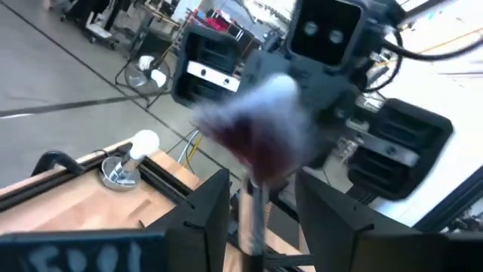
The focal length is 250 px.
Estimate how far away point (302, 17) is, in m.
0.157
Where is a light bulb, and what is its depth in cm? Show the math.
Location: (145, 140)
Edge pixels: (130, 150), (158, 136)
Apparent size = √((158 - 130)² + (150 - 136)²) = 31 px
True size ≈ 7.3 cm
Depth = focal length × true size / apparent size = 250 × 7.3 / 31 = 58.9 cm
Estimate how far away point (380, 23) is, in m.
0.158
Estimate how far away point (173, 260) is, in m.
0.039
